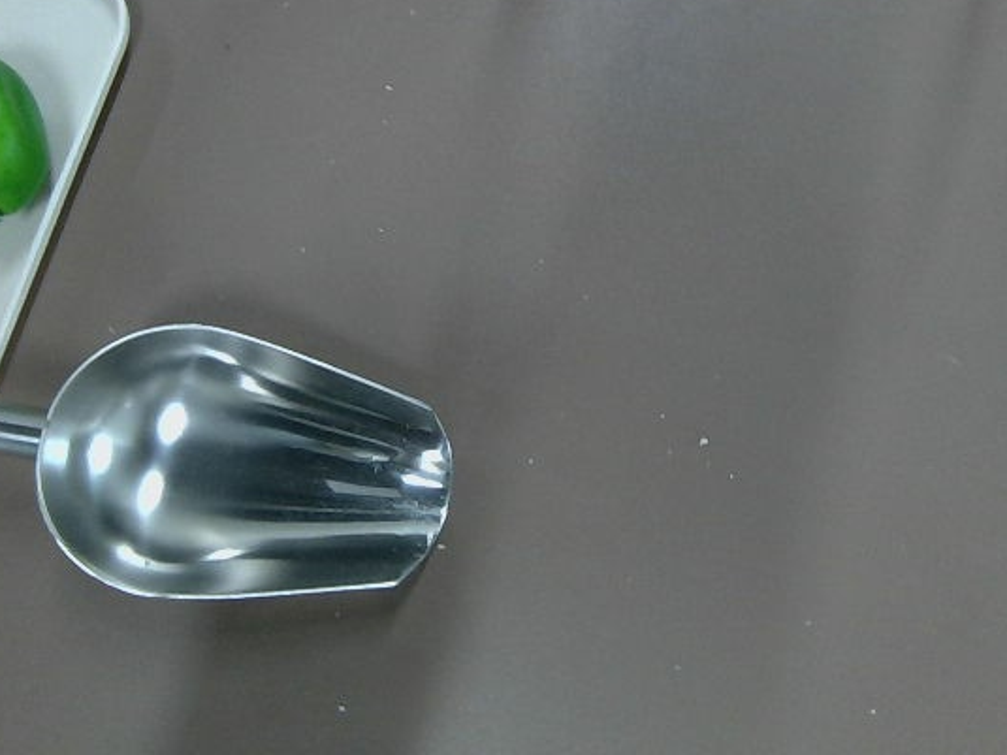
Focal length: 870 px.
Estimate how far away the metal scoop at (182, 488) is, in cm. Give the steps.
Real span ≈ 10.2 cm
Edges: (182, 326), (182, 597)
Span in the image = 597 − 326 = 271 px
Depth = focal length × real span ÷ span in the image = 870 × 10.2 ÷ 271 = 32.7 cm
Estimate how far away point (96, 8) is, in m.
0.388
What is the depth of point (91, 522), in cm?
32.0
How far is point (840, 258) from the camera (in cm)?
37.1
